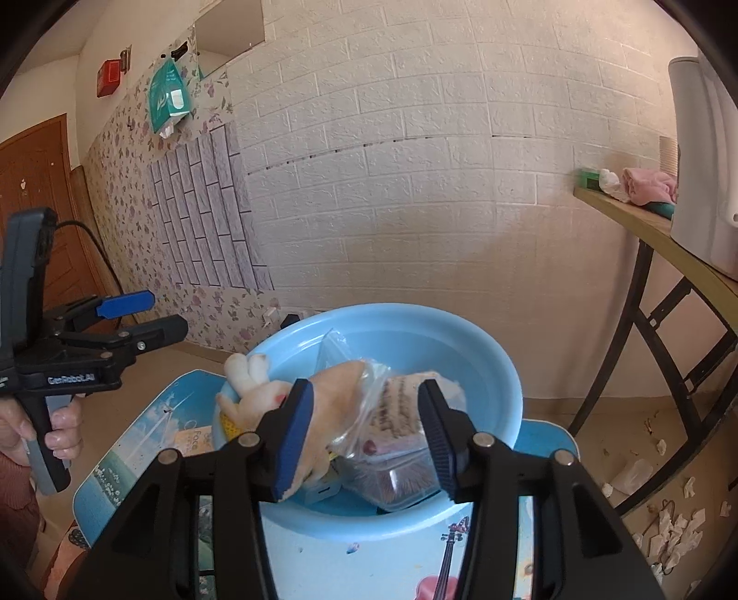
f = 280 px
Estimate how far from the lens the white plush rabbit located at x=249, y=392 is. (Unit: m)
about 0.215 m
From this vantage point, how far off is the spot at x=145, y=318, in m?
about 1.532 m
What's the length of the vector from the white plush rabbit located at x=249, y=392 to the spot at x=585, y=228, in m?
about 0.721 m
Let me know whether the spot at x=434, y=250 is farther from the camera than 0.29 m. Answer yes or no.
yes
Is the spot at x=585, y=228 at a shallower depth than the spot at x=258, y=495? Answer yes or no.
no
